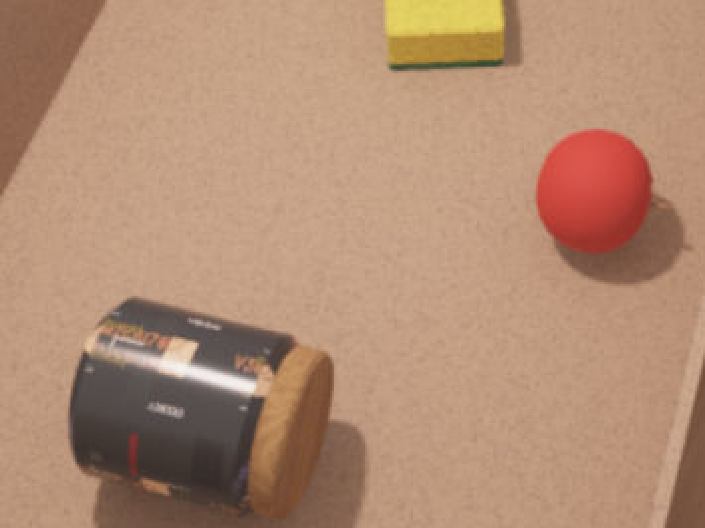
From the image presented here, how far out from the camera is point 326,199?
0.877 meters

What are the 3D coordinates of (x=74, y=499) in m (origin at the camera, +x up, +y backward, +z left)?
(-0.116, -0.786, 0.137)

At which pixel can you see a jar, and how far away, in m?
[199, 409], 0.712 m

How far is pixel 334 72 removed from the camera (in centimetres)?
92.6

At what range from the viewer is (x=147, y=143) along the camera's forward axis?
2.969ft

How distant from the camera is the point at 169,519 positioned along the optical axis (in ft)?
2.549

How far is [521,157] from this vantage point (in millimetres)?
885

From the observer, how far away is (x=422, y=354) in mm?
819

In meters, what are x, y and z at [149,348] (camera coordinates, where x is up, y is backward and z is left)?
(-0.039, -0.727, 0.093)

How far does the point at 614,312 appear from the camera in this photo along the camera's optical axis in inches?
32.54

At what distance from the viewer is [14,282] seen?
0.858 meters
